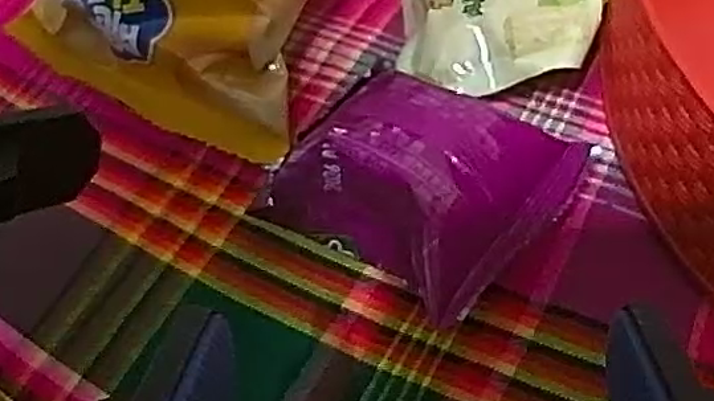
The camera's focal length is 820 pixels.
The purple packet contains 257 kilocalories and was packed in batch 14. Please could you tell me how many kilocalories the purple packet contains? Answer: The purple packet contains 257 kilocalories.
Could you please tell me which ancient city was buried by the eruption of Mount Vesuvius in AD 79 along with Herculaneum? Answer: Pompeii
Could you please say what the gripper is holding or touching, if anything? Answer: Nothing, as far as can be seen
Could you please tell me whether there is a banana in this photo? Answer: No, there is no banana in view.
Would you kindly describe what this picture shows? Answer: A purple packet lies on a colourful checked cloth, with a yellow-orange packet and a whitish packet behind it, a red textured object on the right, and dark gripper parts at the edges.
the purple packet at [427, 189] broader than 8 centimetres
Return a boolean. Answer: false
